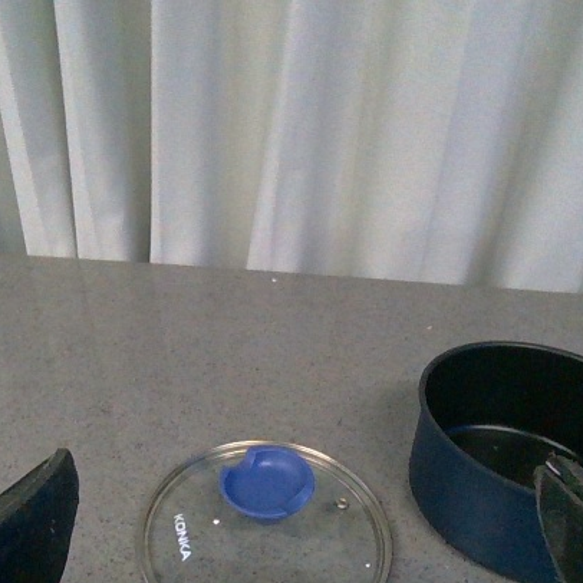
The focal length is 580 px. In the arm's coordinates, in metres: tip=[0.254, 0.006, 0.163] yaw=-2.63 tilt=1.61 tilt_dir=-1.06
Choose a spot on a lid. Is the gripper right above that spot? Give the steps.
Lid: at (264, 552)
Going straight down, the gripper lands: below the picture
Offset right in the picture ≈ 0.010 m
Offset up in the picture ≈ 0.191 m
Picture right, in the arm's axes = (cos(yaw), sin(yaw)) = (cos(-2.63), sin(-2.63)) = (-0.872, -0.490)
Picture up, in the arm's axes = (-sin(yaw), cos(yaw)) = (0.490, -0.872)
Move = offset right · picture right + offset up · picture up = 0.010 · (-0.872, -0.490) + 0.191 · (0.490, -0.872) = (0.085, -0.171) m
Goal = tip + move = (0.254, 0.006) + (0.085, -0.171) = (0.339, -0.165) m
Distance to move = √(0.085² + (-0.171)²) = 0.191 m
Lined up (within 0.02 m)? 0.191 ≥ 0.02, so no
